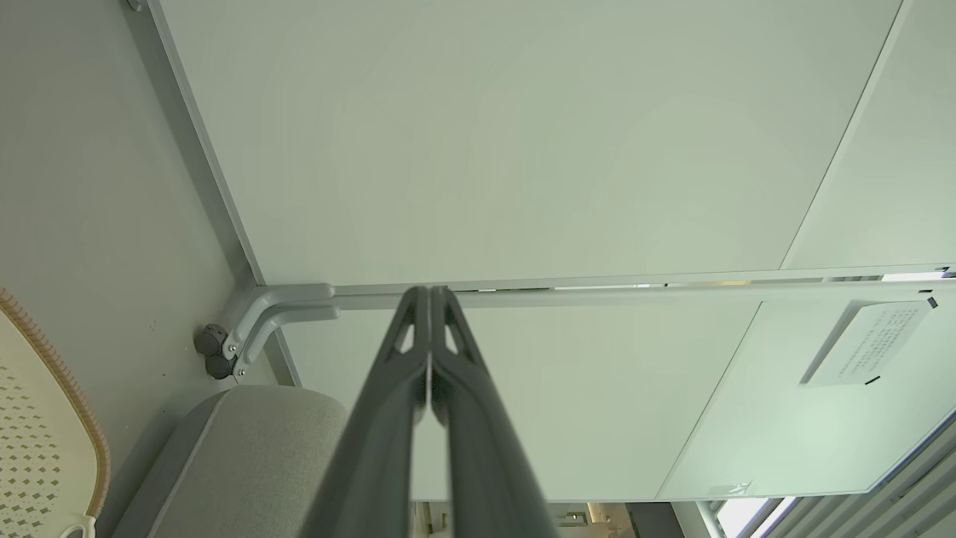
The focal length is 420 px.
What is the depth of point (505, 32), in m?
0.627
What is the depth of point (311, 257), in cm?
90.9
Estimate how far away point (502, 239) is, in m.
0.859
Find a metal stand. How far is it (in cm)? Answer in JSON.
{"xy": [285, 304], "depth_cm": 97.4}
